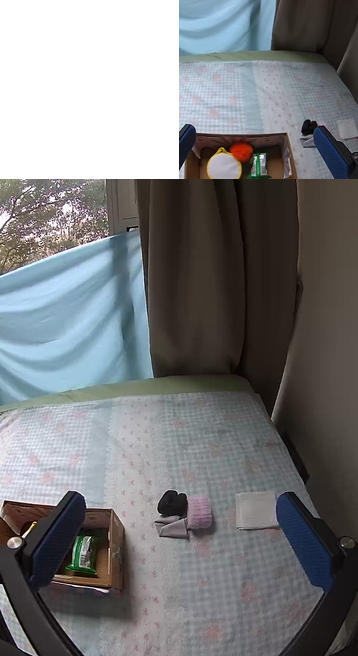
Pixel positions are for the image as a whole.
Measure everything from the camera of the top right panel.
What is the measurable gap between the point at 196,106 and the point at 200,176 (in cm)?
30.6

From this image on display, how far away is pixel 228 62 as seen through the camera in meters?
0.77

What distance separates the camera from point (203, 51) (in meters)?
1.03

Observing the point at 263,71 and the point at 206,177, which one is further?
the point at 263,71

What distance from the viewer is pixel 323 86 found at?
2.405 ft

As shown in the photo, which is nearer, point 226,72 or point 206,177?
point 206,177

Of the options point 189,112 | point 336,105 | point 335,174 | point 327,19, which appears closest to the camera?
point 335,174

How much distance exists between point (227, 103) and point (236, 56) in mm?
349

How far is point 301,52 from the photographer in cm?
95.6

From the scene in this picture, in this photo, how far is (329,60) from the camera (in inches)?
39.65

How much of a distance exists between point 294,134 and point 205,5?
0.95 metres

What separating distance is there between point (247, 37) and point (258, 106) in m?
0.66

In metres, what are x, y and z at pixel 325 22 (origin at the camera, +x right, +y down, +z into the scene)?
(0.375, -0.426, 0.779)

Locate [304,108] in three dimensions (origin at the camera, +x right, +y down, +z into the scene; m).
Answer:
(0.164, 0.087, 0.628)

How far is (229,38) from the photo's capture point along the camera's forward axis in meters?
1.01

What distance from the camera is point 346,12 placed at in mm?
725

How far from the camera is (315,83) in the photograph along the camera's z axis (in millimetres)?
746

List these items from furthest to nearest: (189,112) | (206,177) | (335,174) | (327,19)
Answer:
(327,19) → (189,112) → (206,177) → (335,174)

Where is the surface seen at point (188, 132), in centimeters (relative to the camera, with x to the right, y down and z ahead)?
(-6.1, 3.4, 9.3)

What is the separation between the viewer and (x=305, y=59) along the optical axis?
893 millimetres

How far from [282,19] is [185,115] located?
29.26 inches

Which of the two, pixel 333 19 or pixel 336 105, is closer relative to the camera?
pixel 336 105

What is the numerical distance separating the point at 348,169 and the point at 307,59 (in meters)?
0.90
